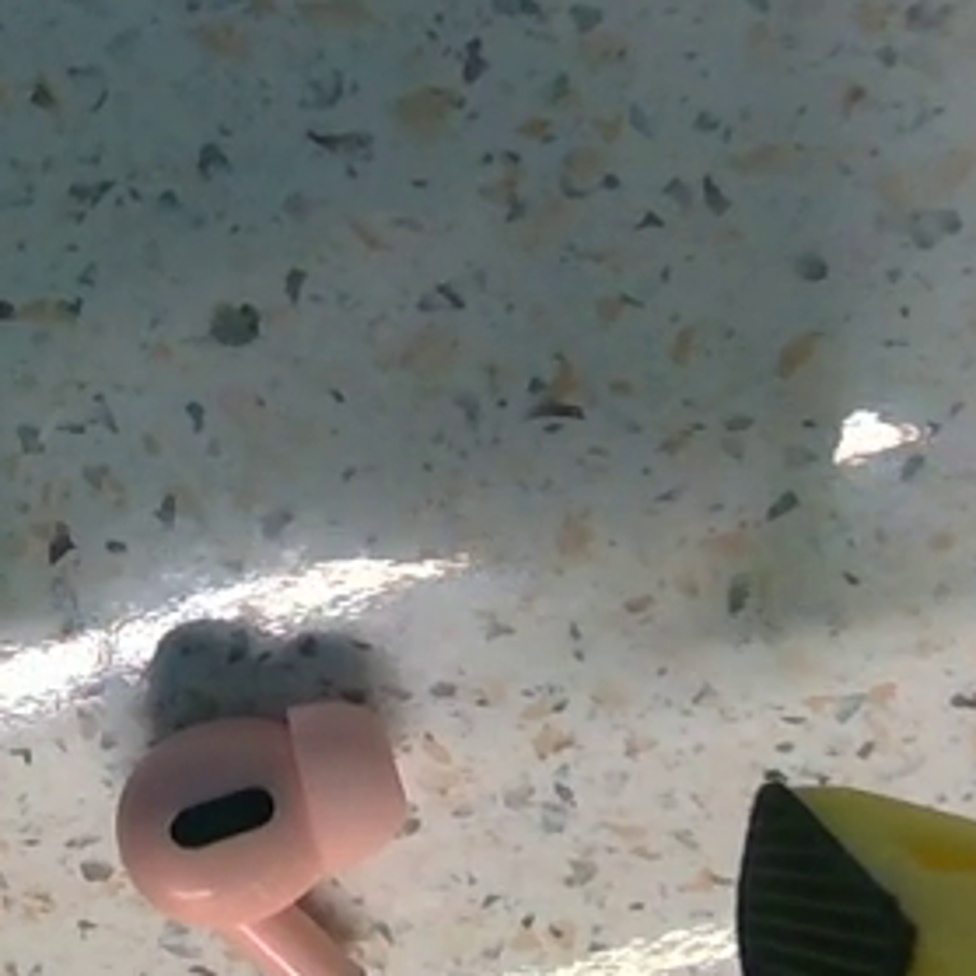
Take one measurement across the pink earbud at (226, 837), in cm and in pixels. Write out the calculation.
Actual span ~ 1.8 cm
Endpoints: (121, 814), (350, 865)
Apparent span = sqrt((350 - 121)**2 + (865 - 814)**2) = 235 px
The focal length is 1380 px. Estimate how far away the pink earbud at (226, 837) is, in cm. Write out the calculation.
Distance = focal length * actual span / apparent span = 1380 * 1.8 / 235 = 10.6 cm
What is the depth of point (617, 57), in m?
0.093
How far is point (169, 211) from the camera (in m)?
0.097
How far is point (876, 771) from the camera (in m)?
0.113
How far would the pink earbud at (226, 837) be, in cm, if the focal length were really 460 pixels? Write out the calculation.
Distance = focal length * actual span / apparent span = 460 * 1.8 / 235 = 3.5 cm
